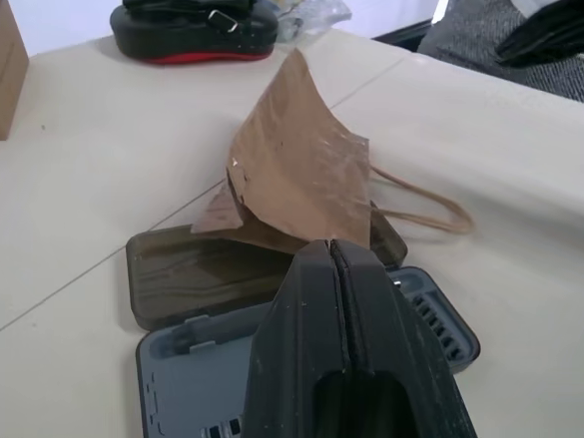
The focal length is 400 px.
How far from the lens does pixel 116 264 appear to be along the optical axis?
0.947 feet

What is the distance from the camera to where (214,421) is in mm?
194

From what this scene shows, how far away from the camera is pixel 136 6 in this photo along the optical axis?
545 mm

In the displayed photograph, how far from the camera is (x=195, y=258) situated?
287 mm

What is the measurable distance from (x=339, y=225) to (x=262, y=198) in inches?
2.57

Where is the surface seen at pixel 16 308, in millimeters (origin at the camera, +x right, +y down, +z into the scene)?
(-180, 59, 253)

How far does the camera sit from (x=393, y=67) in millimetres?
645

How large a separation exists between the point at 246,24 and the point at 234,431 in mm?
532

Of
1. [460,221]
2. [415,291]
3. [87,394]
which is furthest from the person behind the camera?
[460,221]

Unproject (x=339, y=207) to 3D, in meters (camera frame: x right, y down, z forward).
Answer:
(0.038, -0.009, 0.313)

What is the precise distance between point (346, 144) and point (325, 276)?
1.118ft

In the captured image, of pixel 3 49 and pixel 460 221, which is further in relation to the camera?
pixel 3 49

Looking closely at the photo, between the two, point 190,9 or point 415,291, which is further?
point 190,9

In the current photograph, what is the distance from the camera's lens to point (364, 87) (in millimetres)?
569

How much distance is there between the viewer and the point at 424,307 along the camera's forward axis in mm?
259

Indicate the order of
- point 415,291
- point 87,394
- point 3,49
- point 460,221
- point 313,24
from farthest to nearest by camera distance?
point 313,24, point 3,49, point 460,221, point 415,291, point 87,394

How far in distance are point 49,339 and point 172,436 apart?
11.0 cm

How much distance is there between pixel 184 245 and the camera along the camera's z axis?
296 mm

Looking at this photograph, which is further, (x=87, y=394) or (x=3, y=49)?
(x=3, y=49)

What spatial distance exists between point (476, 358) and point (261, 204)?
16.5 centimetres

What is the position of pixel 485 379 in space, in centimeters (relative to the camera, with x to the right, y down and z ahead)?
(11.9, 9.9, 23.9)

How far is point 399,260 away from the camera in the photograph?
11.76 inches

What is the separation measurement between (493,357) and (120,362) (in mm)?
233
